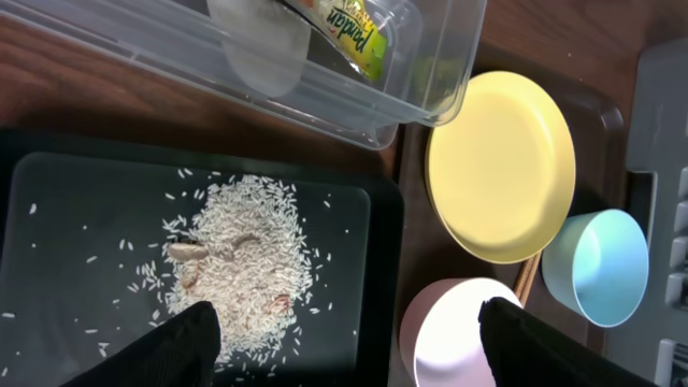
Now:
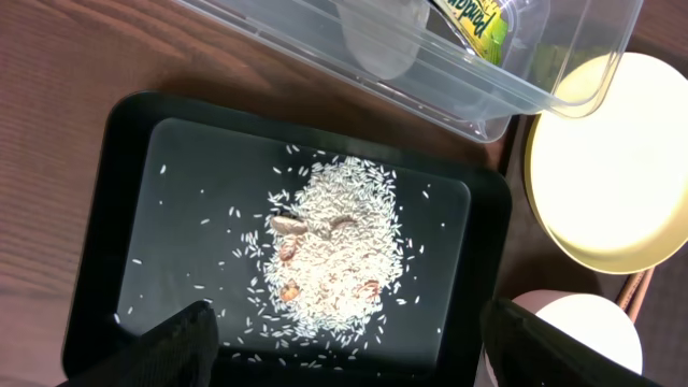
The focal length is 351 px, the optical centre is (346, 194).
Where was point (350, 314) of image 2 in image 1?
[264, 331]
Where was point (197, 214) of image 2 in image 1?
[80, 252]
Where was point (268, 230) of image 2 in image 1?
[166, 259]
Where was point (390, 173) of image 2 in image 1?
[290, 187]
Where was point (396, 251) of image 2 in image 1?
[303, 262]
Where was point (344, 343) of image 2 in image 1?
[261, 361]
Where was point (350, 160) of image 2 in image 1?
[248, 178]
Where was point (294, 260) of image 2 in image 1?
[197, 286]
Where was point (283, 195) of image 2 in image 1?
[179, 220]
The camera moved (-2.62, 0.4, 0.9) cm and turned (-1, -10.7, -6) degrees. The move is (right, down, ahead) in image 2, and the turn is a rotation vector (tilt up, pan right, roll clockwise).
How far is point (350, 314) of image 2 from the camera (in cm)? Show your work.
Same point in image 1: (264, 331)
Lens distortion: small
Corrected for the turn = (264, 331) rotated by (1, 10.7, 6) degrees = (318, 315)
Shift in x = 318 - 350 = -32 px
Pixels from centre = 318 - 346 = -28 px
Depth = (focal length * move right - pixels from centre * move ahead) / shift = (351 * (-2.62) - (-28) * 0.9) / (-32) = (-919.62 - (-25.2)) / (-32) = -894.42 / (-32) = 28.0 cm
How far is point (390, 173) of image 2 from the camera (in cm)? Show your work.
Same point in image 1: (290, 187)
Lens distortion: small
Corrected for the turn = (290, 187) rotated by (1, 10.7, 6) degrees = (357, 179)
Shift in x = 357 - 390 = -33 px
Pixels from centre = 357 - 346 = 11 px
Depth = (focal length * move right - pixels from centre * move ahead) / shift = (351 * (-2.62) - 11 * 0.9) / (-33) = (-919.62 - 9.9) / (-33) = -929.52 / (-33) = 28.2 cm
